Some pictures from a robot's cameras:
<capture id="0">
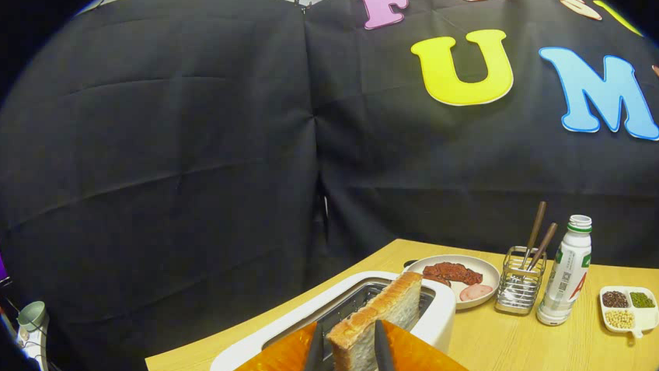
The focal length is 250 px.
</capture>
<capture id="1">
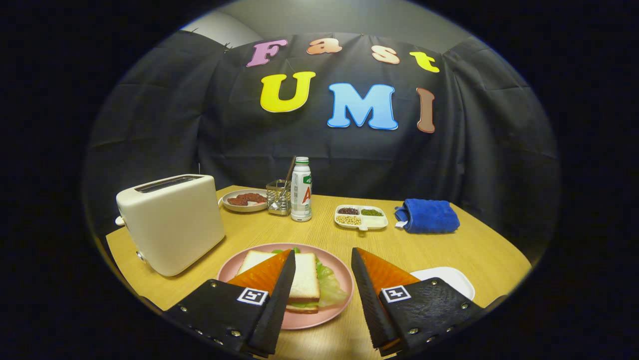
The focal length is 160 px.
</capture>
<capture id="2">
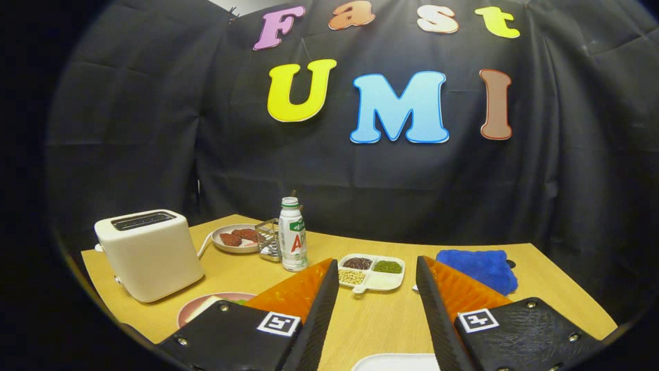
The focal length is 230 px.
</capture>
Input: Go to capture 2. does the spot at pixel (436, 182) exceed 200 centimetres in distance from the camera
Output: No.
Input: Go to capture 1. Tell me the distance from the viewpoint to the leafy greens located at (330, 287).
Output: The leafy greens located at (330, 287) lie at roughly 19.3 centimetres from the camera.
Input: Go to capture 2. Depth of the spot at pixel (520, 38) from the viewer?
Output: The camera depth at the spot at pixel (520, 38) is 53.8 centimetres.
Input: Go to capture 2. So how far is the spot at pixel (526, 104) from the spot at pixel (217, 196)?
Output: As the crow flies, the spot at pixel (526, 104) to the spot at pixel (217, 196) is 150.9 centimetres.
